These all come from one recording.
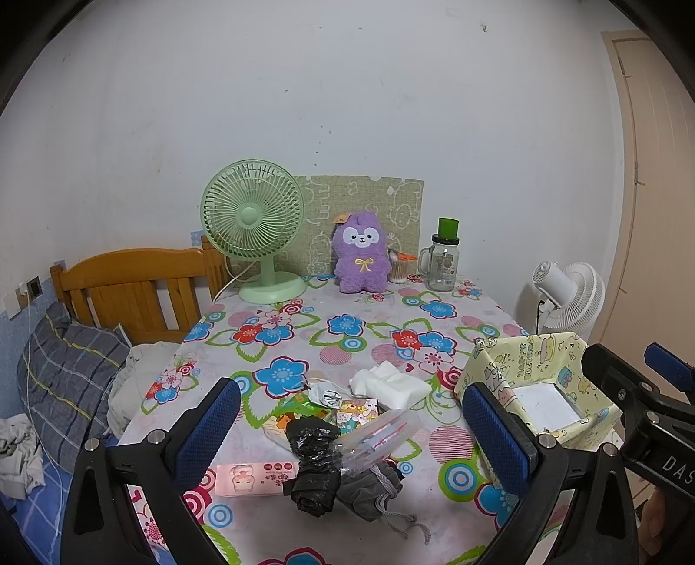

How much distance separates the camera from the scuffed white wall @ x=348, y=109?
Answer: 0.577 meters.
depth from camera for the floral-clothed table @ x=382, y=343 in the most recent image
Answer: 0.461 meters.
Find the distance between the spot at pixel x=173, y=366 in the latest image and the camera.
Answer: 0.373 meters.
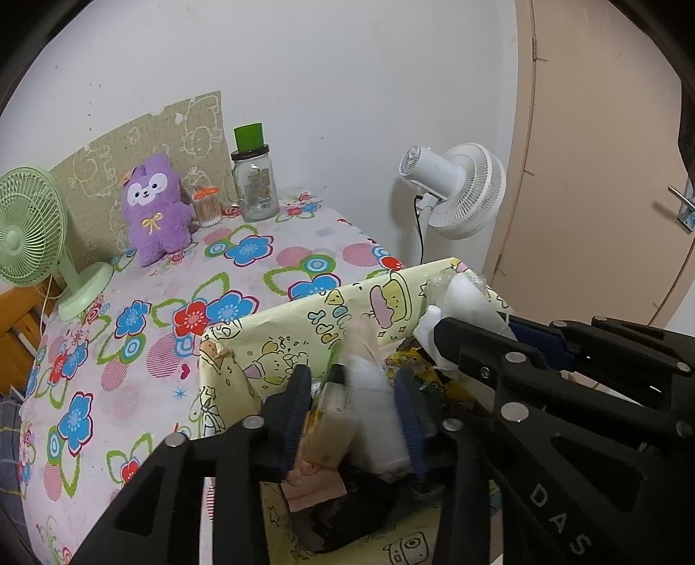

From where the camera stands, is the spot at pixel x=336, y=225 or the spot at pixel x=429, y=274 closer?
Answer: The spot at pixel x=429, y=274.
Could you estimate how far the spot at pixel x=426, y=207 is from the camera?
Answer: 0.652 meters.
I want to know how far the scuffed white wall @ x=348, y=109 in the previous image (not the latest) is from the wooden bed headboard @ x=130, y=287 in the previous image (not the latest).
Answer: 0.887 meters.
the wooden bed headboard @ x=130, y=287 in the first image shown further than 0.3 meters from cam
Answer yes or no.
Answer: Yes.
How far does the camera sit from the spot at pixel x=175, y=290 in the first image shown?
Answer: 0.719 meters.
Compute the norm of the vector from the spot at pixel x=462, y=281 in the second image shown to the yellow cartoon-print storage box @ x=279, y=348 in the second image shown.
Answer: 0.122 meters.
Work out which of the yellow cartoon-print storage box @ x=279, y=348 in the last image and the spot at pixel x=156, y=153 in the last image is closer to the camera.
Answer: The yellow cartoon-print storage box @ x=279, y=348 in the last image.
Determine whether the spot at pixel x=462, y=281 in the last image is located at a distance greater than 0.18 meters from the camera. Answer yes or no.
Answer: No.
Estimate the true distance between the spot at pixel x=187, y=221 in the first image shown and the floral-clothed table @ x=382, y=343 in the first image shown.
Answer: 0.655 meters.
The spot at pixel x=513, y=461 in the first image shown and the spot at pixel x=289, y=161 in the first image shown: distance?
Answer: 0.744 meters.
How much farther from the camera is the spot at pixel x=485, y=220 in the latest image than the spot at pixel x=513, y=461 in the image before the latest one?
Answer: 0.511 meters.
